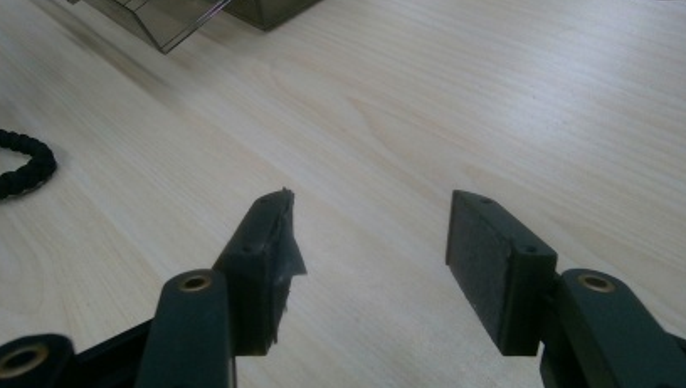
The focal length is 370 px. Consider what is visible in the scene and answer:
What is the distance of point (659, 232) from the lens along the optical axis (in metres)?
0.175

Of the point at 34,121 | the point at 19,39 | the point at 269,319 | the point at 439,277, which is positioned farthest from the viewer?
the point at 19,39

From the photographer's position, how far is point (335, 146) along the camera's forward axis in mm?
215

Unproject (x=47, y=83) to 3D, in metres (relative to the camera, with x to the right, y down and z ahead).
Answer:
(-0.218, -0.082, 0.264)

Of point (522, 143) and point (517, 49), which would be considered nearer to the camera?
point (522, 143)

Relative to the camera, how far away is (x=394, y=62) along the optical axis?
25.6 cm

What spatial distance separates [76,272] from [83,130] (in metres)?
0.106

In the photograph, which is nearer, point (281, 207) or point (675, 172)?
point (281, 207)

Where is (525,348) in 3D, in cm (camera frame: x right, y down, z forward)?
(3.8, 3.2, 7.6)

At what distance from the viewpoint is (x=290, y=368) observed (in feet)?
0.491

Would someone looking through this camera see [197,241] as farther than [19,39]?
No

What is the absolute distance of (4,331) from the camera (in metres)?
0.164

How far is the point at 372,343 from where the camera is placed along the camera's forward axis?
0.505ft

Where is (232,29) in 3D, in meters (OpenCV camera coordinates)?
(-0.088, -0.132, 0.290)

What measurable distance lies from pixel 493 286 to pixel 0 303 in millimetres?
219

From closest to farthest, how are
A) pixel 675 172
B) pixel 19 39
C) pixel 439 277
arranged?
pixel 439 277
pixel 675 172
pixel 19 39

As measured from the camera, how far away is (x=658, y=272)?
16.5 cm

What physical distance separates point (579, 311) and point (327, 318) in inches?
4.53

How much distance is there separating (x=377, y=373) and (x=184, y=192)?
138mm

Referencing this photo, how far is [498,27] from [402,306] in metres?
0.225

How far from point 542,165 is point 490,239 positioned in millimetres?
145

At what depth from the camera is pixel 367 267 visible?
17.3 centimetres

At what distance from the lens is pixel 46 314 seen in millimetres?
167
